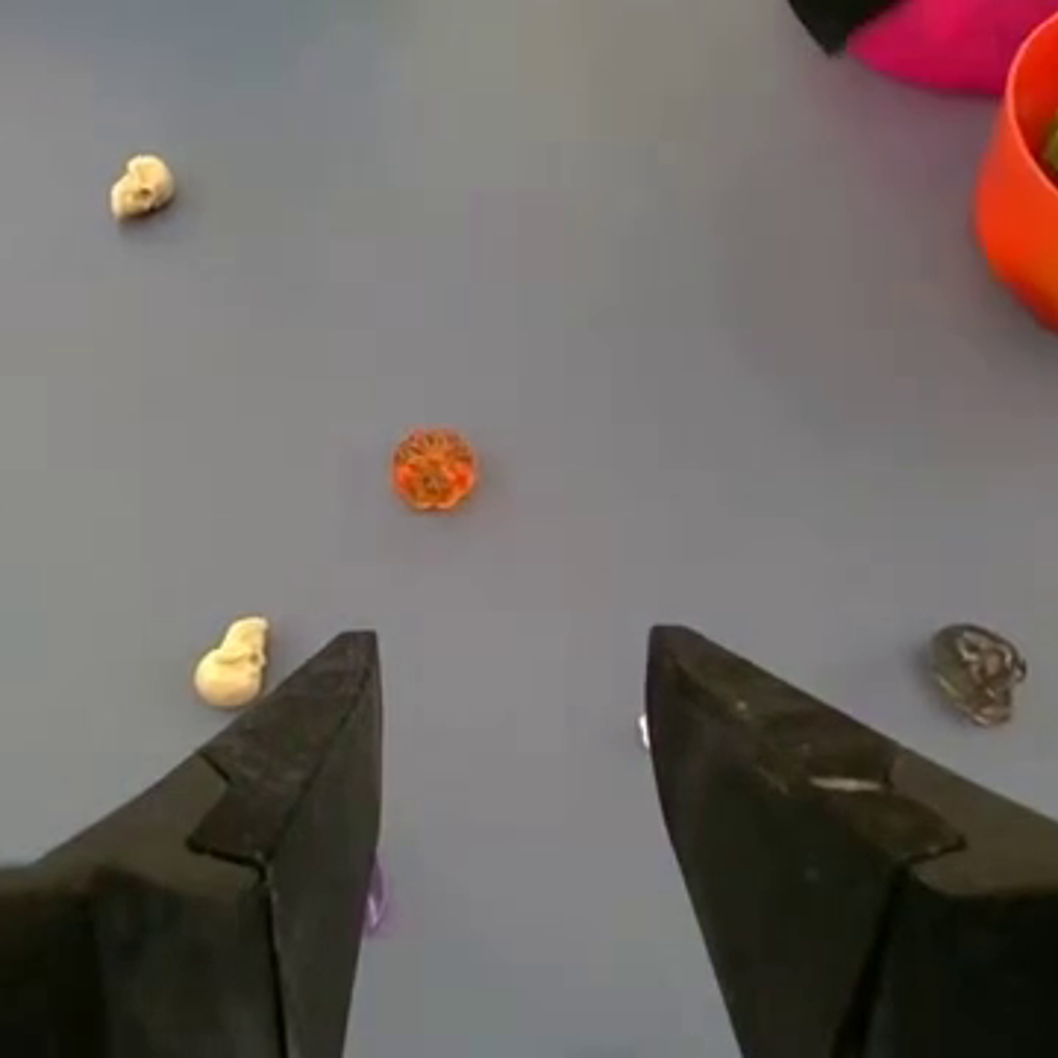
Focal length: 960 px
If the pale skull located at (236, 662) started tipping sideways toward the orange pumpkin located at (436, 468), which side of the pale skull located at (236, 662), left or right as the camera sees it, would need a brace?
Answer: right
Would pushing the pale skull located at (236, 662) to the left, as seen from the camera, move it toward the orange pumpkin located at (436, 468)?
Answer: no
